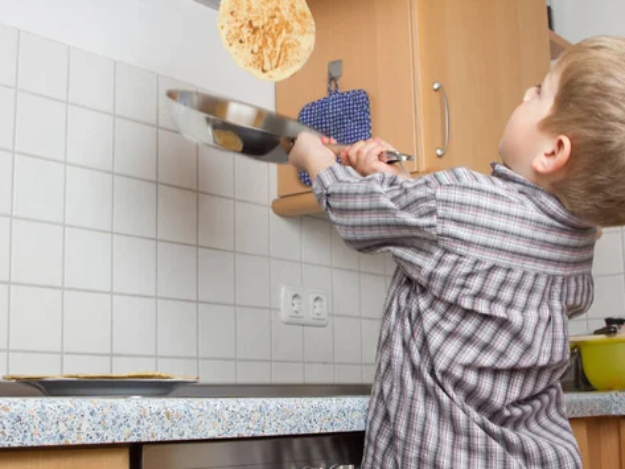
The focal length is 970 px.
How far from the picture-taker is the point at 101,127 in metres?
1.78

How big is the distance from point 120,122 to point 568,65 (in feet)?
3.02

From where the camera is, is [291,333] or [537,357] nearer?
[537,357]

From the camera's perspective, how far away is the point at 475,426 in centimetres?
114

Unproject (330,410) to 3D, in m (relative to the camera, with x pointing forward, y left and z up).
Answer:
(1.15, -0.02, -0.21)

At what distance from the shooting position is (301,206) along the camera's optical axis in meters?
2.10

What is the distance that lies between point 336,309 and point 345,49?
1.97ft

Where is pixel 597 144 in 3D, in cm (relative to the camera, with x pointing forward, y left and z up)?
(114, -33, 11)

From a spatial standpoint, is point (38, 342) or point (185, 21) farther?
point (185, 21)

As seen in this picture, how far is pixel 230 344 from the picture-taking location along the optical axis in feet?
6.50

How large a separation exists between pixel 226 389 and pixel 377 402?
0.47 m

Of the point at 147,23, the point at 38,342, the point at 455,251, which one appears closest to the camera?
the point at 455,251

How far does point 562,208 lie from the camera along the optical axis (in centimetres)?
120

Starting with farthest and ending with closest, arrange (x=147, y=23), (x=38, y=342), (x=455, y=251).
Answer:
(x=147, y=23) > (x=38, y=342) > (x=455, y=251)

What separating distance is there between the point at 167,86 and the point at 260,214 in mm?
360

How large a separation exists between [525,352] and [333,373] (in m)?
1.10

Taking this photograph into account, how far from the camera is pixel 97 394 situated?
3.53ft

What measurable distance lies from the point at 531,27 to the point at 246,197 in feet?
2.74

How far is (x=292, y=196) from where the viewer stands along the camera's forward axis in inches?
83.7

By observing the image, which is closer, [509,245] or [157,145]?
[509,245]

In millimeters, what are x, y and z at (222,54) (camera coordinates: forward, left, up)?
(2095, 195, 391)

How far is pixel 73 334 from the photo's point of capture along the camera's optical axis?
1.67m

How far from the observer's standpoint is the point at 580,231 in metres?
1.22
